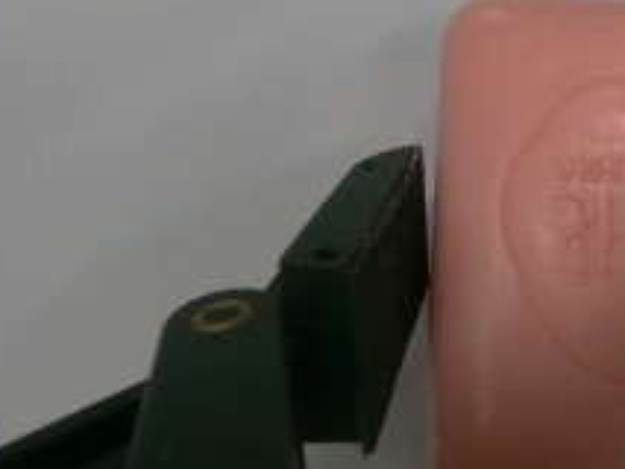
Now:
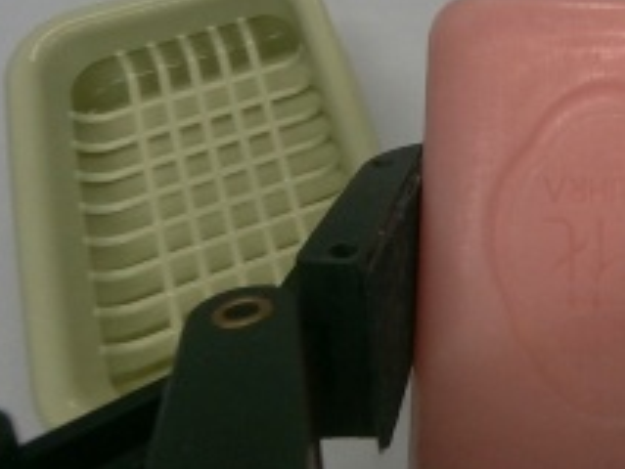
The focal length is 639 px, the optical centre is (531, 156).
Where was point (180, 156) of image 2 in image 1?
out of view
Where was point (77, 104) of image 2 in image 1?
out of view
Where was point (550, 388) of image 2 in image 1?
moved
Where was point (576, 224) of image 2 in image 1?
moved
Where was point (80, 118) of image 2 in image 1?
out of view
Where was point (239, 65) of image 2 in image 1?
out of view
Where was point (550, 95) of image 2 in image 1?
moved
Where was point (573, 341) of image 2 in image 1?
moved
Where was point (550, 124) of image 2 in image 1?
moved
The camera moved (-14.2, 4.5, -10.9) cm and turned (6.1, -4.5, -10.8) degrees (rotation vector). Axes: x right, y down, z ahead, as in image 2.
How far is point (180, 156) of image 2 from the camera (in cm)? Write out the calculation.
In image 1: out of view, so can't triangulate
Estimated depth ≈ 17.8 cm
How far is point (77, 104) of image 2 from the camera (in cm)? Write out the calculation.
In image 1: out of view, so can't triangulate
Estimated depth ≈ 18.2 cm
